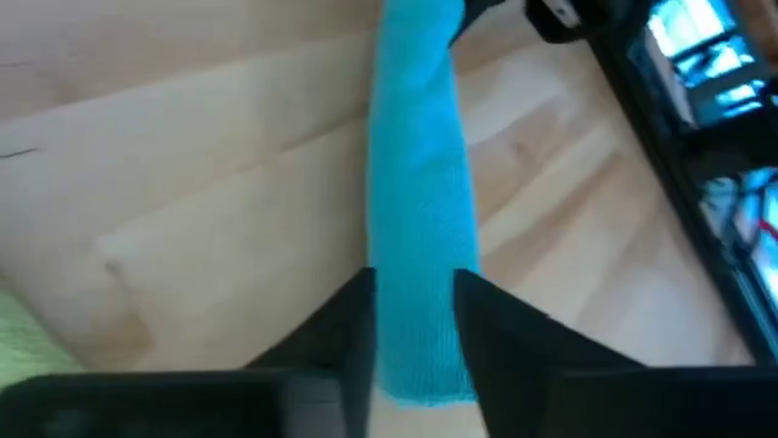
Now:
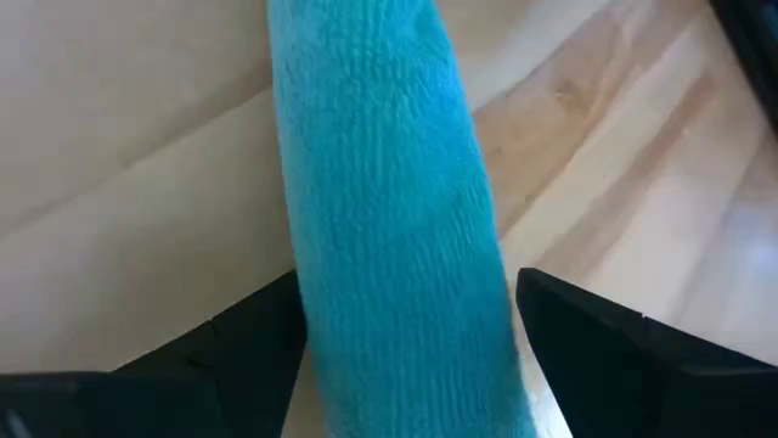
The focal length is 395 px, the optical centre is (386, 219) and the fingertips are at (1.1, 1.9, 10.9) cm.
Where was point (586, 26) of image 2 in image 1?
[535, 111]
